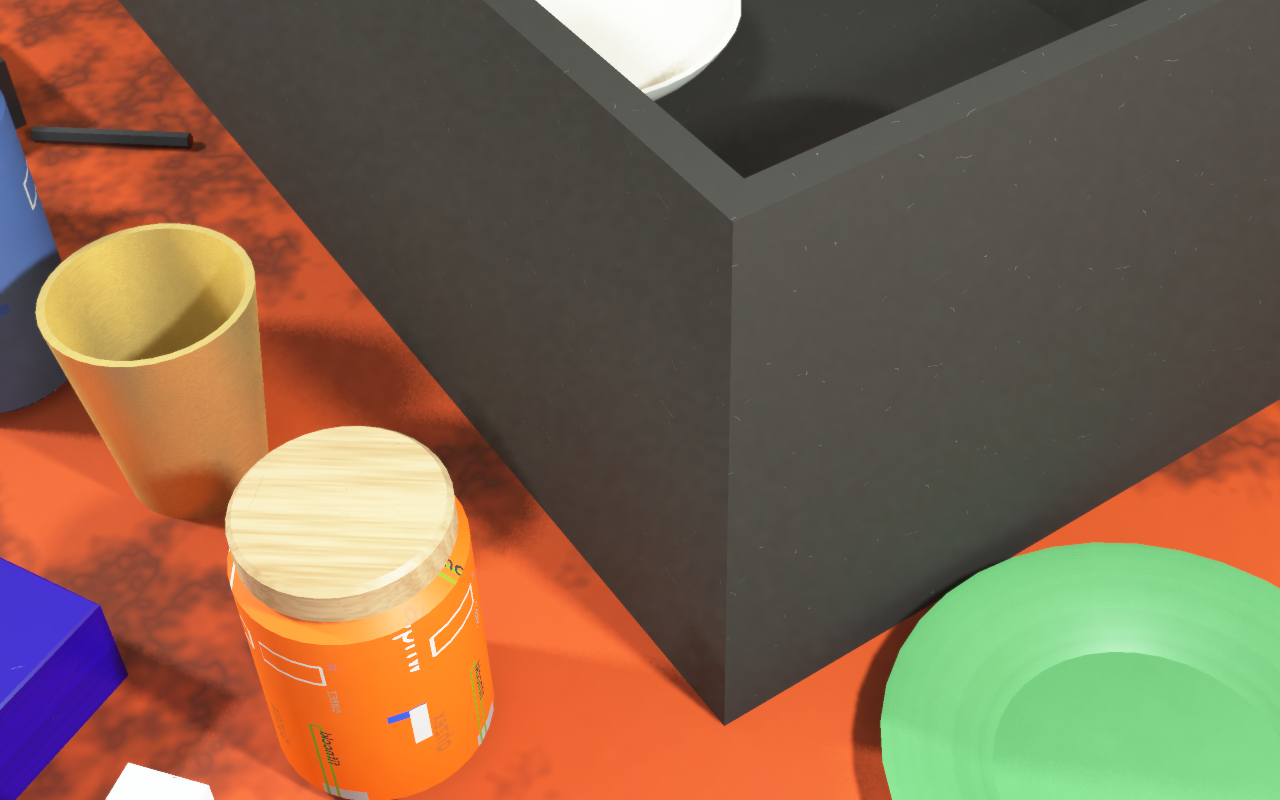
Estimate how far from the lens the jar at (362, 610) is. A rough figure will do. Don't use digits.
four hundred eighty-seven millimetres

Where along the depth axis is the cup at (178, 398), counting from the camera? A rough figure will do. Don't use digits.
five hundred ninety-three millimetres

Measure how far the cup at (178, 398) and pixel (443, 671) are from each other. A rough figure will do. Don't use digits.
one hundred forty-nine millimetres

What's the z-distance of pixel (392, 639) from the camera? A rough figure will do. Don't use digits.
four hundred ninety-six millimetres

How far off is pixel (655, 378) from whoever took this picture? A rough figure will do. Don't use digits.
five hundred one millimetres

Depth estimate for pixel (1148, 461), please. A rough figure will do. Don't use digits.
six hundred forty-two millimetres

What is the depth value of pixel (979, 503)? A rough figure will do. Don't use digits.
five hundred eighty-four millimetres

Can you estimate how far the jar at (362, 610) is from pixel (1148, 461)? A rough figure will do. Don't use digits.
three hundred sixteen millimetres

